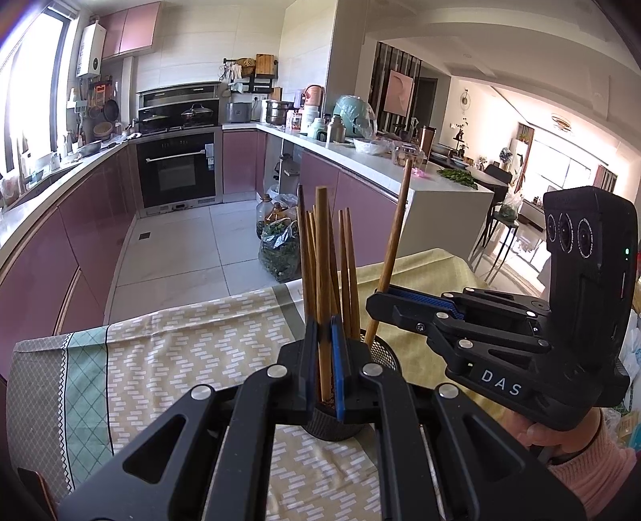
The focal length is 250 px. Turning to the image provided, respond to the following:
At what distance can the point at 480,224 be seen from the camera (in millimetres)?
1015

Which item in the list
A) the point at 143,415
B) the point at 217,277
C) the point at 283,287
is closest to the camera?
the point at 143,415

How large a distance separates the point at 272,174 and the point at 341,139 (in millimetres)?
820

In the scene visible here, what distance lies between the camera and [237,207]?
2.24m

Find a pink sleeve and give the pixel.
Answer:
[595, 469]

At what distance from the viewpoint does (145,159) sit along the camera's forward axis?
5.328 feet

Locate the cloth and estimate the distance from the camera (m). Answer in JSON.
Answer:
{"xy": [180, 353], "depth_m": 0.264}

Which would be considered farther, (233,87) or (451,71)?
(451,71)

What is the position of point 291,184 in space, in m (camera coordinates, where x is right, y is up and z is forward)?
(-0.219, 0.531, 1.678)

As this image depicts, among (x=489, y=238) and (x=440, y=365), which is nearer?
(x=440, y=365)

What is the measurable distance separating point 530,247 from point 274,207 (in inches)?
164.81

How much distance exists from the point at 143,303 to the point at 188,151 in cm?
140.0

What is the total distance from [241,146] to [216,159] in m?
0.27

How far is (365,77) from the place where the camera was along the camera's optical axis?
2660 mm

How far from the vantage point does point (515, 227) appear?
178.7cm

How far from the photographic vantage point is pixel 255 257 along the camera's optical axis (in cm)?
164.4

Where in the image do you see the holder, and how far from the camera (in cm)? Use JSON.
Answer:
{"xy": [385, 357], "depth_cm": 20.6}

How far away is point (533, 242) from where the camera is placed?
3.17 m

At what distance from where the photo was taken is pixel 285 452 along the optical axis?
193 mm

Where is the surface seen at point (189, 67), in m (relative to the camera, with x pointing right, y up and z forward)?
(-1.367, 1.970, 1.676)
